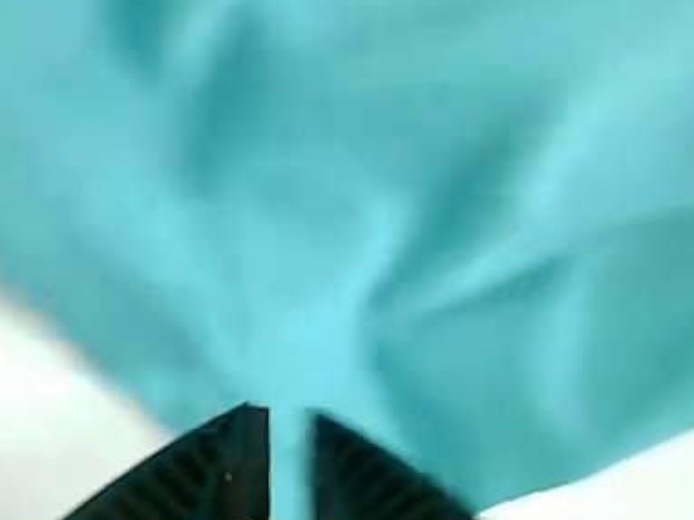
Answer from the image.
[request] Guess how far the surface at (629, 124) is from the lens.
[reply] Looking through the camera, the surface at (629, 124) is about 5.8 inches away.
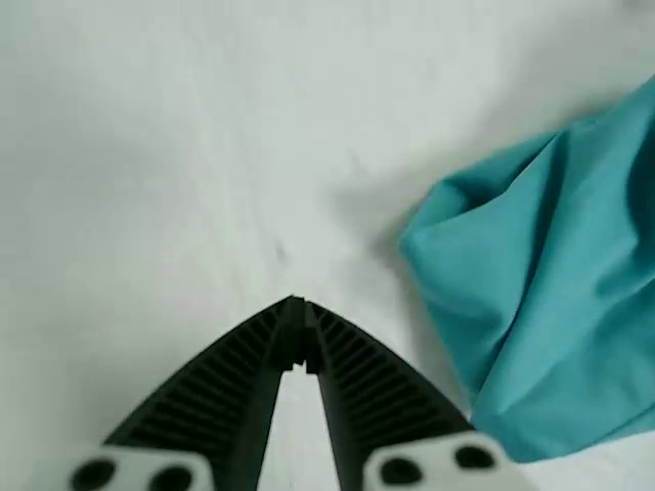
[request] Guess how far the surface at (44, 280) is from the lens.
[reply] Looking through the camera, the surface at (44, 280) is about 9.1 inches away.
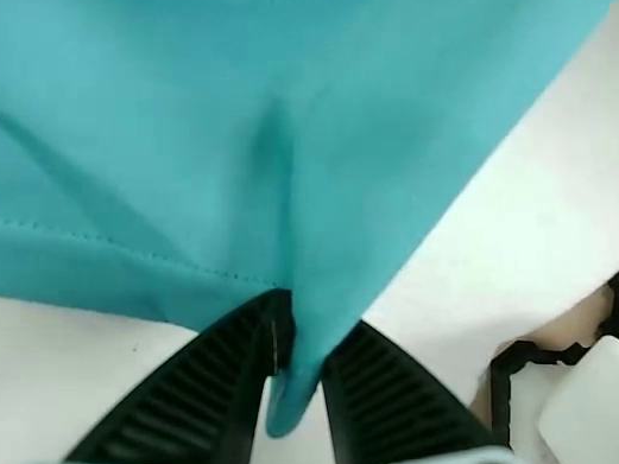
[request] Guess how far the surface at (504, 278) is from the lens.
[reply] Looking through the camera, the surface at (504, 278) is about 7.2 inches away.
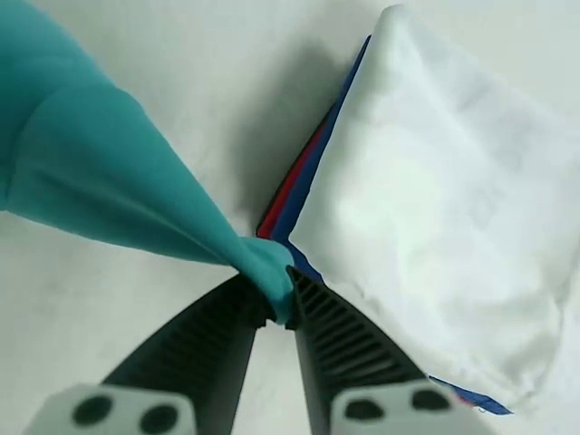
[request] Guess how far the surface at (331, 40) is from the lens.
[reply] Looking through the camera, the surface at (331, 40) is about 9.2 inches away.
